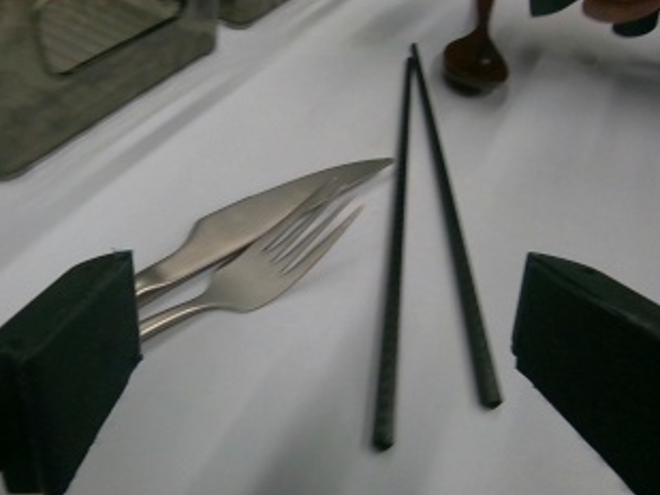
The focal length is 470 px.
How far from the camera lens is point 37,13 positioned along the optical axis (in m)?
0.153

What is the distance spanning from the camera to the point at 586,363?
0.081 metres

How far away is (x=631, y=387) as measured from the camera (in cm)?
7.3

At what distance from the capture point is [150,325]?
0.496 feet

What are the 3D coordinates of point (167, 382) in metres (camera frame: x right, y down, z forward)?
(-0.052, 0.043, 0.144)

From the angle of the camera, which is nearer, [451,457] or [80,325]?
[80,325]

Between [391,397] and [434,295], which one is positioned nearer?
[391,397]

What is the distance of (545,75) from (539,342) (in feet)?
0.926

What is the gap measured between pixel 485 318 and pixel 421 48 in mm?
204

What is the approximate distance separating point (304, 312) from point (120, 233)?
78 mm

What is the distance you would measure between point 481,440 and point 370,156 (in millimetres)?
136

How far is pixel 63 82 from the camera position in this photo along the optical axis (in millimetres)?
177

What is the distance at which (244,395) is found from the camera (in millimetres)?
147

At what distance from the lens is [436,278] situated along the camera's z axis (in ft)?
0.634

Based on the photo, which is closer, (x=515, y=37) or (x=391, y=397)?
(x=391, y=397)

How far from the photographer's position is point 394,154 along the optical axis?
0.782 feet

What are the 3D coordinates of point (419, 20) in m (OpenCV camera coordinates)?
(0.063, -0.163, 0.337)

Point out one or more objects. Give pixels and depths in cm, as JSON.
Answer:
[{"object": "knife", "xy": [261, 212], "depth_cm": 18.9}]
